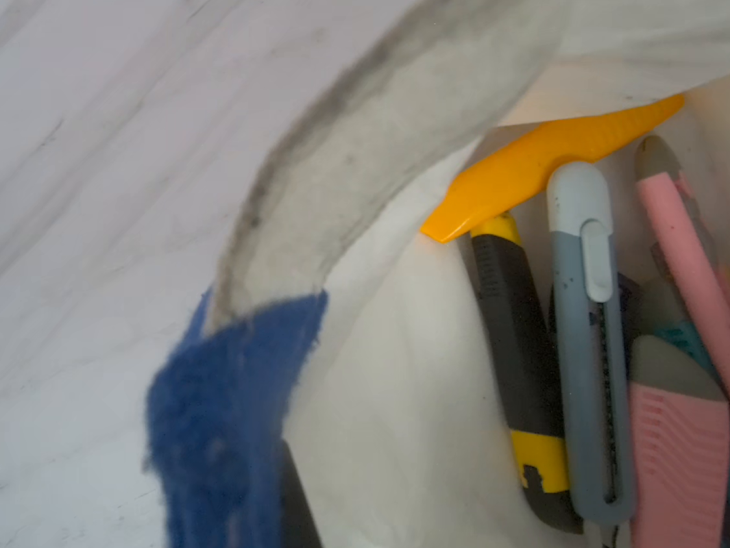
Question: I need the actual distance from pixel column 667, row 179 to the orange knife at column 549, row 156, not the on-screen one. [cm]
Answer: My estimate is 4.7 cm.

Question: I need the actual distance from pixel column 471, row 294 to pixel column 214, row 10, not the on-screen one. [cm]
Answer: My estimate is 23.1 cm.

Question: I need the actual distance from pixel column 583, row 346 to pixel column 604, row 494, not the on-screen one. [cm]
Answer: My estimate is 5.2 cm.

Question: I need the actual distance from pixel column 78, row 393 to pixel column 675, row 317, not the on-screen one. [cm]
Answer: My estimate is 30.1 cm.

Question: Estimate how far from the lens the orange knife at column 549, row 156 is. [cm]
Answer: I'd estimate 21.9 cm.

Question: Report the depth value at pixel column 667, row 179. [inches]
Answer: It's about 8.7 in away.

